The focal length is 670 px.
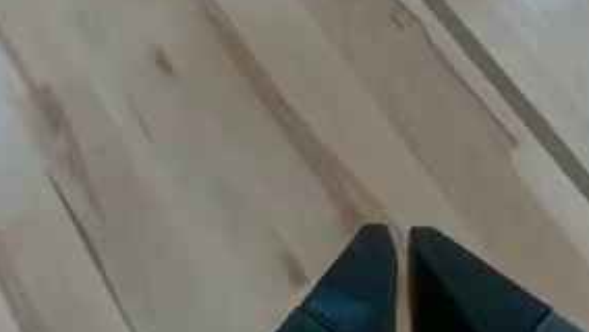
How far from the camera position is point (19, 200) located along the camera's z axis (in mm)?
361

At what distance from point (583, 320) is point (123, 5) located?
31.7 cm

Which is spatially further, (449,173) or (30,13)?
(30,13)

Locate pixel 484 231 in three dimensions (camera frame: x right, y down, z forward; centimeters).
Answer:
(10.3, 3.5, 35.9)

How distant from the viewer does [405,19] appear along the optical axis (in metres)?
0.413

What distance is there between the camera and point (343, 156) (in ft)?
1.231

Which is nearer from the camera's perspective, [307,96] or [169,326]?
[169,326]

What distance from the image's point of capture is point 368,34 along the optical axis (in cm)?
40.8

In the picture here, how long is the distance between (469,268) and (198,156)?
29.6cm

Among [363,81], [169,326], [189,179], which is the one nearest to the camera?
[169,326]

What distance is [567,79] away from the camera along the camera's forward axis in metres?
0.230

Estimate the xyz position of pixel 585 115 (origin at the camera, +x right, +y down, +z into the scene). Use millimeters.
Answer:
(101, -18, 225)

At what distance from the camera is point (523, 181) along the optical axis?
14.63 inches

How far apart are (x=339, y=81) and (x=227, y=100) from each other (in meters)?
0.066

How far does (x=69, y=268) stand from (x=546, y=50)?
0.249 metres

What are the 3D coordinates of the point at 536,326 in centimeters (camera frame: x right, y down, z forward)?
(2.6, 1.7, 7.0)

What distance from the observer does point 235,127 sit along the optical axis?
381mm

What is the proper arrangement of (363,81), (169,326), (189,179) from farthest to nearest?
(363,81), (189,179), (169,326)

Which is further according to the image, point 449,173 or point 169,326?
point 449,173

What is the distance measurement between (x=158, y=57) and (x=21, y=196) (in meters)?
0.107

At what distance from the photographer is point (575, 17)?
241 millimetres

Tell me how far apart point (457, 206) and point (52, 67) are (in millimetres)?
241

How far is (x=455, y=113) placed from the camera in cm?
38.8
